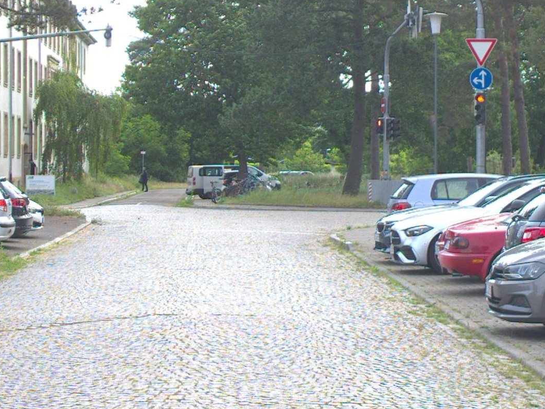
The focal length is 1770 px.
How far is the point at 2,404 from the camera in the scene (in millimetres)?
11278

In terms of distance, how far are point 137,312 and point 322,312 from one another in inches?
80.3

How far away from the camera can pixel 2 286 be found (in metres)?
23.1

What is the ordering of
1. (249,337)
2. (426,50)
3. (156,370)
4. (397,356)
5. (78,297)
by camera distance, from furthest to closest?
(426,50) → (78,297) → (249,337) → (397,356) → (156,370)

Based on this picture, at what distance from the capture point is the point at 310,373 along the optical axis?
13.2m

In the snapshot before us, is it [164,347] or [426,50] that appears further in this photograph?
[426,50]

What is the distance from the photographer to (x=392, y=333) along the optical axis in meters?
16.7

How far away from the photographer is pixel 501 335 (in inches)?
672

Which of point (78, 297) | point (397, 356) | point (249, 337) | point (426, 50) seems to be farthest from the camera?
point (426, 50)

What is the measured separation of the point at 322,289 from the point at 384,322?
4.55 meters

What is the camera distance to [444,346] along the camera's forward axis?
15.7m

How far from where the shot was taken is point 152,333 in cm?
1575

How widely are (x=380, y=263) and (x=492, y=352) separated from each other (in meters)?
13.1

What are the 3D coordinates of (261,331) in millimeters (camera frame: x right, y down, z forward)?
(-98, 1162, 16307)

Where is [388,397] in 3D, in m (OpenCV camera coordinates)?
(0.77, 1.27, 11.82)

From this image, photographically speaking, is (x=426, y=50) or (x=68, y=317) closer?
(x=68, y=317)

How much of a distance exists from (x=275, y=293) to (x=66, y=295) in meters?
2.54

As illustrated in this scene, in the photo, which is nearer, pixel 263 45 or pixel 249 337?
pixel 249 337

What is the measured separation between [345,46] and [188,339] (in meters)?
58.5

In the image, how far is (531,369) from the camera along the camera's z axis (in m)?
14.4

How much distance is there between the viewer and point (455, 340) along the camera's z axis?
16.4m

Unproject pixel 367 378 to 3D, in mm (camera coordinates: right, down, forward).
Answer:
(693, 1264, 12977)

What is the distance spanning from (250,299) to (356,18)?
183 feet
